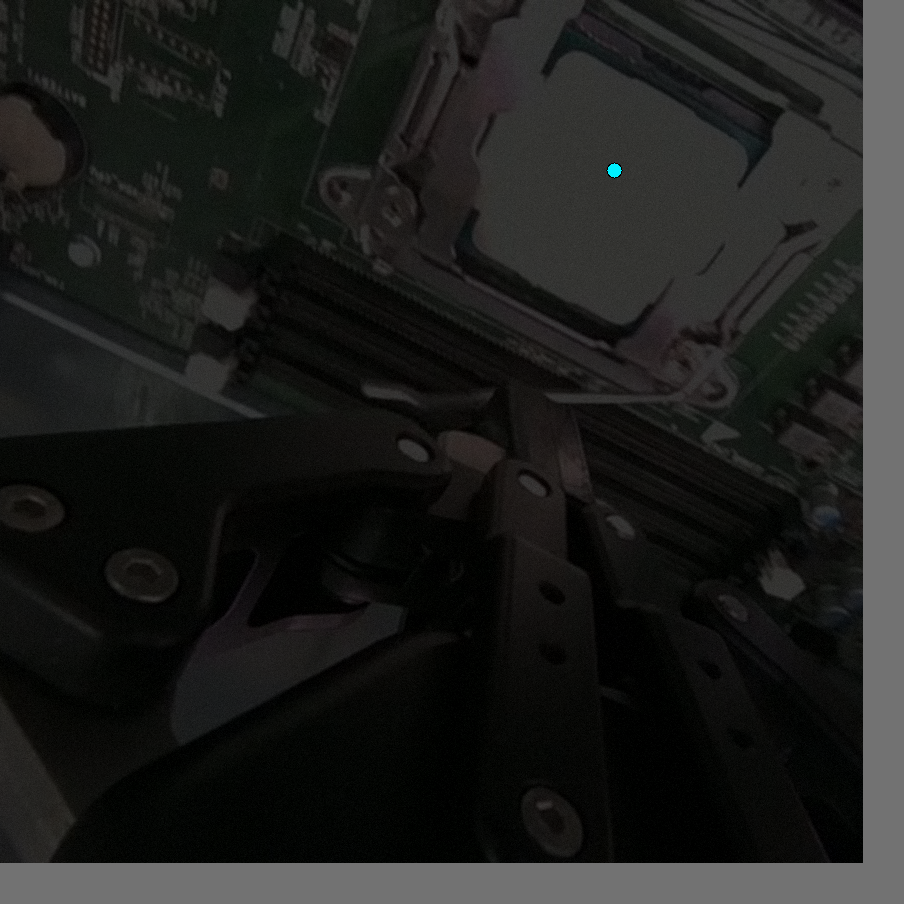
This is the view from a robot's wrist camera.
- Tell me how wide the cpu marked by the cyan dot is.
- About 4.7 cm.
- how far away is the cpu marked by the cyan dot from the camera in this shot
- About 15.0 cm.
